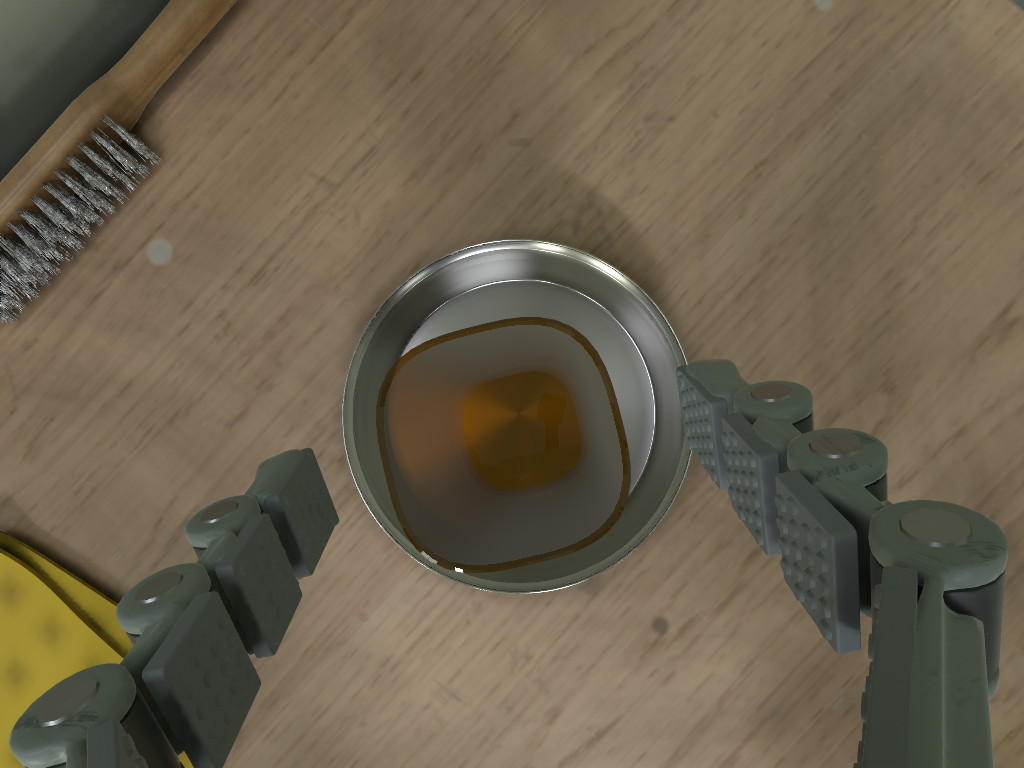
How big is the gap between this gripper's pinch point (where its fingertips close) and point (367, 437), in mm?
145

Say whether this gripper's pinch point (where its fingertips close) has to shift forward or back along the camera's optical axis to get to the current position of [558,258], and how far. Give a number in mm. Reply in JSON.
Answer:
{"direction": "forward", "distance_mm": 122}

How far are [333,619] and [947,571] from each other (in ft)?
0.938

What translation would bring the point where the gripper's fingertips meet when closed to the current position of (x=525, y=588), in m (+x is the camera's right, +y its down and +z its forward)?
(0.008, 0.066, 0.112)

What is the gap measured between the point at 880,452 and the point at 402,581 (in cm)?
25.0

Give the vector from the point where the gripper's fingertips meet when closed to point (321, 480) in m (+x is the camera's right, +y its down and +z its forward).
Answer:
(-0.046, 0.005, 0.009)

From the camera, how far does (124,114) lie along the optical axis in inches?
12.12

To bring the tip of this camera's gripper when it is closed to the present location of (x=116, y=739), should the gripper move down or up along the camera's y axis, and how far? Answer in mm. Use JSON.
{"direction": "down", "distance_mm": 26}

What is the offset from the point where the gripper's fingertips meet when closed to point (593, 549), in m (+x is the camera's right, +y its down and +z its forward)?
(0.038, 0.053, 0.123)

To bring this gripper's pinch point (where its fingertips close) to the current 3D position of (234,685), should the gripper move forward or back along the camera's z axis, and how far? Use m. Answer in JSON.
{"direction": "back", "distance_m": 0.044}

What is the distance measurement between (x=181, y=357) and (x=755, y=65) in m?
0.321

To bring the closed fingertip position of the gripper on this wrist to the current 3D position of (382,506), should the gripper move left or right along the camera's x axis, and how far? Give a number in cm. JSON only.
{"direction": "left", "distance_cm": 5.3}

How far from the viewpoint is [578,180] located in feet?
1.008

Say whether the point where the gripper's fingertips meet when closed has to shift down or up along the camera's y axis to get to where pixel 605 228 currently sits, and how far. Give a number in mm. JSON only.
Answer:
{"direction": "up", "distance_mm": 96}

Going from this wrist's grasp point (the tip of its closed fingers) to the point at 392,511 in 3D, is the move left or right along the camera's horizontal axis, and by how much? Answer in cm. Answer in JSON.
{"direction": "left", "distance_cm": 5.0}

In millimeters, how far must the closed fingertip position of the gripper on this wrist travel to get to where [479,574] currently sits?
133

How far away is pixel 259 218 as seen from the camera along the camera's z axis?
317 mm

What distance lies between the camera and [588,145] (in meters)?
0.308

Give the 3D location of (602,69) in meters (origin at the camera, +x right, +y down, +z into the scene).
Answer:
(0.045, -0.156, 0.309)

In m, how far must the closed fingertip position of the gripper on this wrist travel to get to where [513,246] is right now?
0.143
